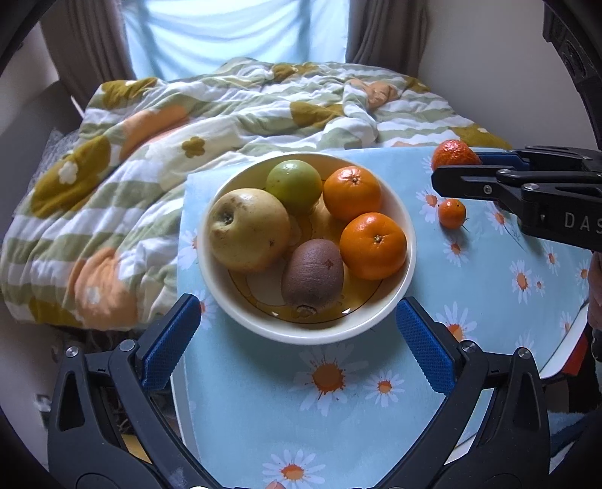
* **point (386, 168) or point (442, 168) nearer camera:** Point (442, 168).
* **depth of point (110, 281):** 38.7 centimeters.
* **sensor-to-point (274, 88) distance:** 83.1 centimeters.
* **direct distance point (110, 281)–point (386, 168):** 59.4 centimeters.
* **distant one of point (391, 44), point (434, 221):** Point (391, 44).
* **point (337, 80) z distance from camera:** 81.6 centimeters.
